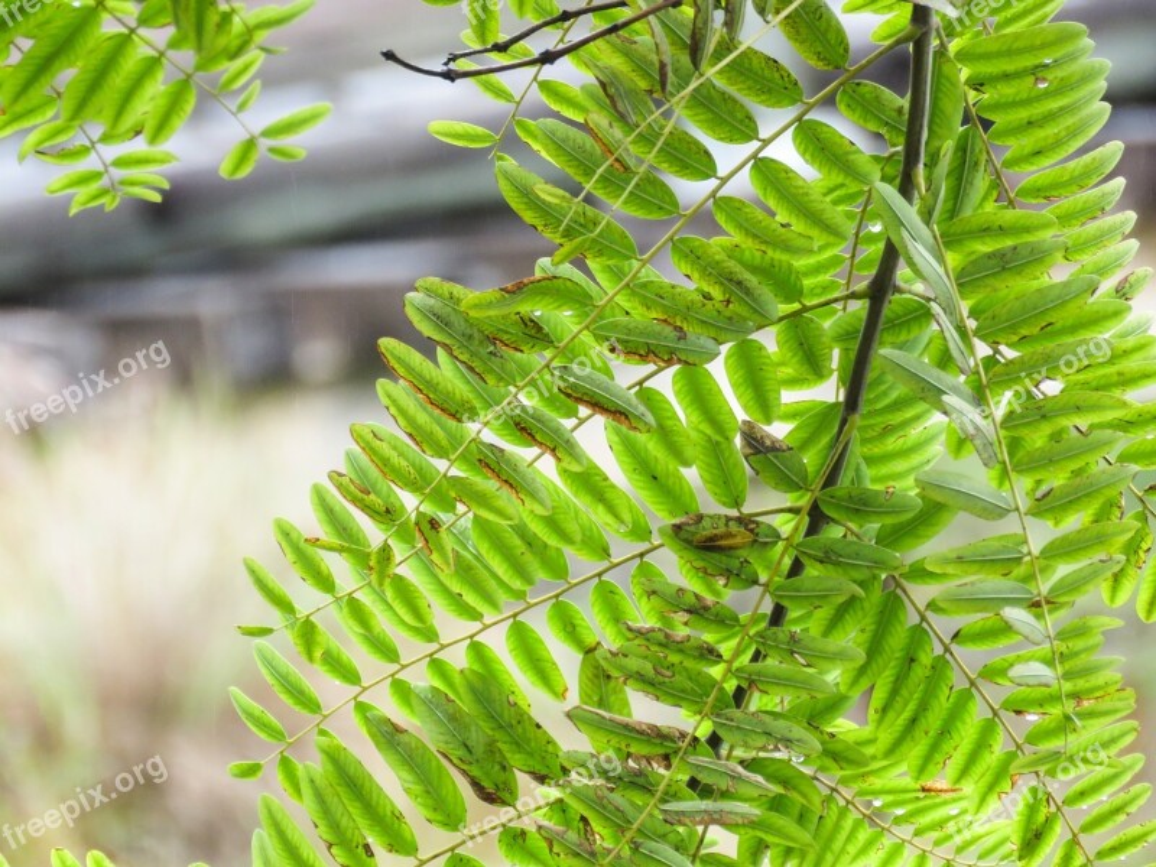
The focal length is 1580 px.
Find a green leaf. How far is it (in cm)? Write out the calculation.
Position in the image: (415, 769)
Edges: (360, 702), (460, 827)
Size in the image = √((460 - 360)² + (827 - 702)²) = 160 px
True size ≈ 3.6 cm
Depth = focal length · true size / size in the image = 1580 · 3.6 / 160 = 35.5 cm
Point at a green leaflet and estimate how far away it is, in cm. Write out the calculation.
Position in the image: (598, 169)
Edges: (518, 122), (674, 214)
Size in the image = √((674 - 518)² + (214 - 122)²) = 181 px
True size ≈ 4.0 cm
Depth = focal length · true size / size in the image = 1580 · 4.0 / 181 = 34.9 cm
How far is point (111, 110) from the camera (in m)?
0.330
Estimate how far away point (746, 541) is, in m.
0.349
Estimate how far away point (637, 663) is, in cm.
34.5
